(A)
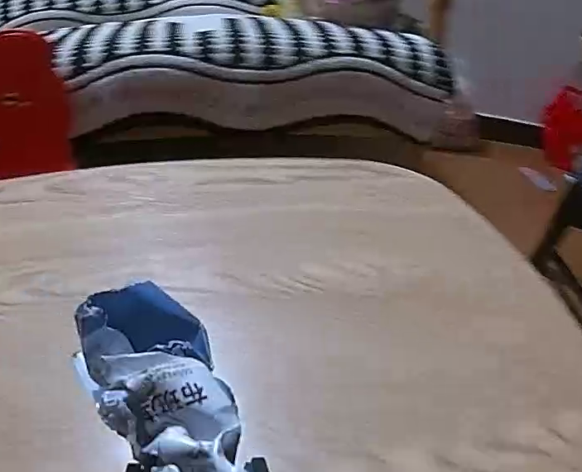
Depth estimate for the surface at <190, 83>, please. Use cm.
96.9cm
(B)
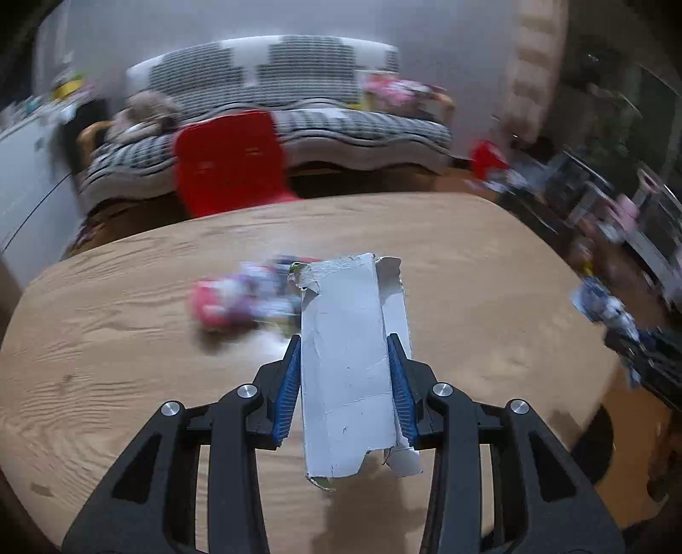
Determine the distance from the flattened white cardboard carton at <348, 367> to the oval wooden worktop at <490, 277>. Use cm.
34.4cm
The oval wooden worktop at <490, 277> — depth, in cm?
35.5cm
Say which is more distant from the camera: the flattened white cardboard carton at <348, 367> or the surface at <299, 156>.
The surface at <299, 156>
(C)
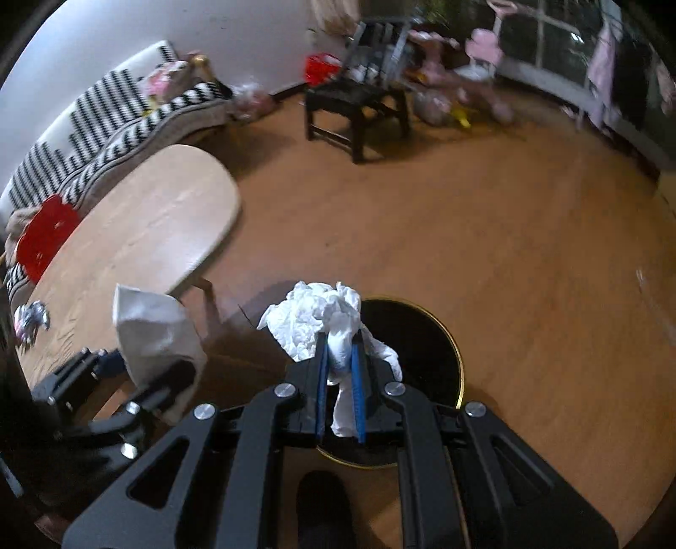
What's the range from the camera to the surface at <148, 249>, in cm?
24.7cm
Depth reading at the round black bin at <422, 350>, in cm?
40.7cm
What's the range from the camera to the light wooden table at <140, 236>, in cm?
26.9cm
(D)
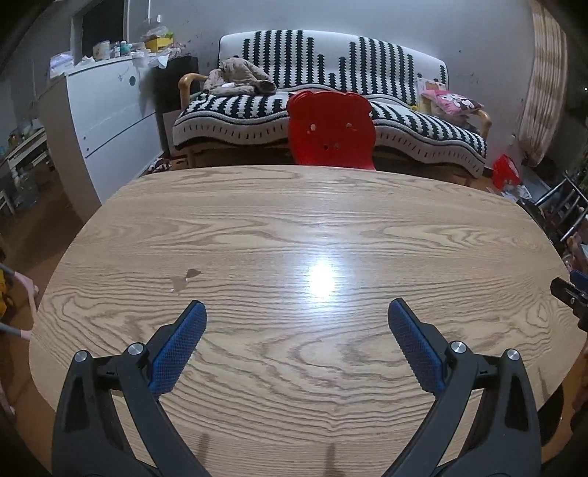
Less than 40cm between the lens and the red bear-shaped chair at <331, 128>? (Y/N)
N
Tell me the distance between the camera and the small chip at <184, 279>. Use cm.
24.5cm
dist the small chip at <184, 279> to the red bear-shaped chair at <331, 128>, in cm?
65.5cm
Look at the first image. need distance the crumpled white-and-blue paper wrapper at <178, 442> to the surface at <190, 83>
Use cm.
95.4cm
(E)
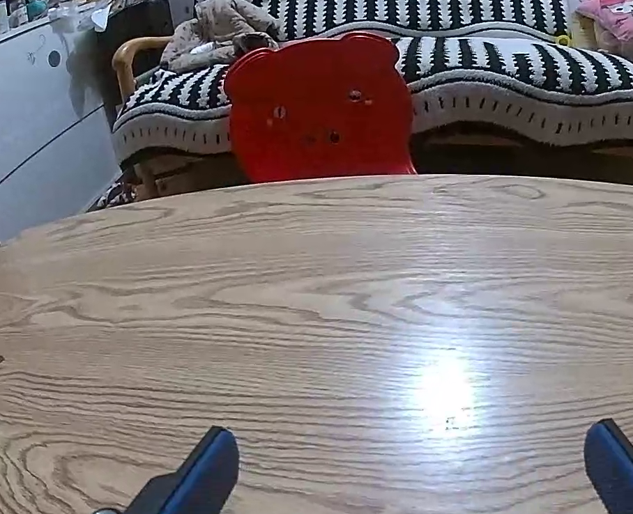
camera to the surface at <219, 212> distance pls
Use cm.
47.6cm
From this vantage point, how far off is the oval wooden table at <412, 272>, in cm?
33.3cm
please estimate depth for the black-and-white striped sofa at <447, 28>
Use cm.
118.9cm
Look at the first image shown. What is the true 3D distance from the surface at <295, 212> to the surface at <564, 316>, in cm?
24.7cm
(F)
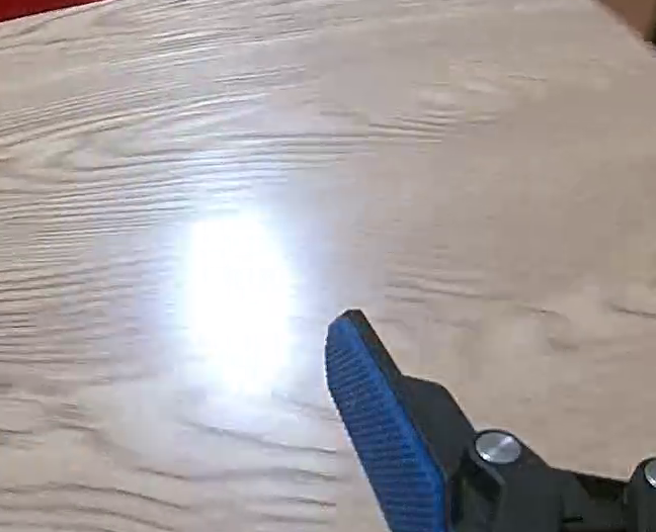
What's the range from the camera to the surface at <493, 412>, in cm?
25.8cm
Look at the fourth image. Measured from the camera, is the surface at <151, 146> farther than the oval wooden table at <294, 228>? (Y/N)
Y
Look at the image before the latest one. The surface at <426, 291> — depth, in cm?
31.3cm
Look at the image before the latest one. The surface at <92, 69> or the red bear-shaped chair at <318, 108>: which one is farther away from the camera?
The surface at <92, 69>
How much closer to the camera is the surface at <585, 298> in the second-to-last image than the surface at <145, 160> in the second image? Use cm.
41.0cm
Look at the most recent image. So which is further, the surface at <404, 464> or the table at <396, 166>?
The table at <396, 166>
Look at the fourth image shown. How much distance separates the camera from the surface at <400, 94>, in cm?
112.3cm
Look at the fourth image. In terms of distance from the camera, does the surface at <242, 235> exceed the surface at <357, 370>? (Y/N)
Y
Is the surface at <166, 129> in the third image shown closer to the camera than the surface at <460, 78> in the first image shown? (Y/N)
Y
